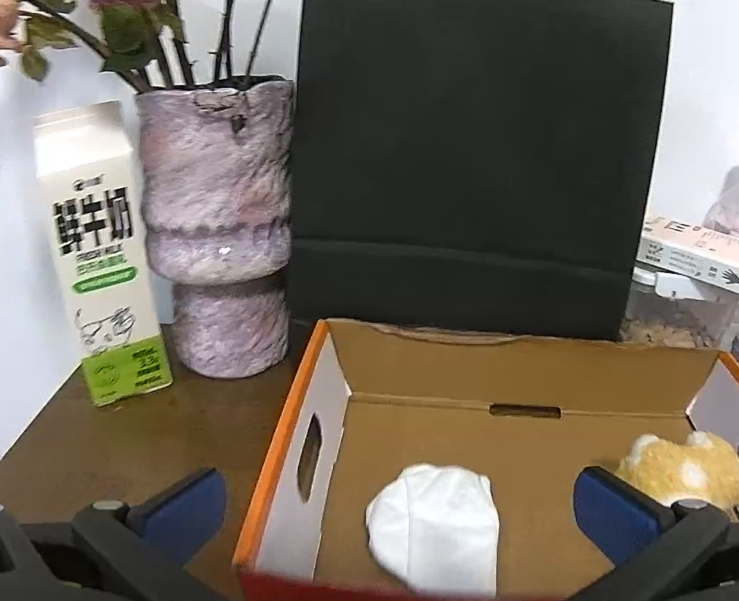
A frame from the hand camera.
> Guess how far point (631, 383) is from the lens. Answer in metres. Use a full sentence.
Point (631, 383) appears at a camera distance of 0.40 m.
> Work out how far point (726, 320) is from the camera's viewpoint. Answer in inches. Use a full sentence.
Measured from the camera, point (726, 320) is 15 in away.
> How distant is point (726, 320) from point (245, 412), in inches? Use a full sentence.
Point (726, 320) lies at a distance from point (245, 412) of about 16 in.
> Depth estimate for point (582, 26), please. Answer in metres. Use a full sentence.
In this image, the depth of point (582, 26) is roughly 0.30 m.
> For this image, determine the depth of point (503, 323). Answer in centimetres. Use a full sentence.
Measured from the camera, point (503, 323) is 40 cm away.
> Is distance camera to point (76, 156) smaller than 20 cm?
no
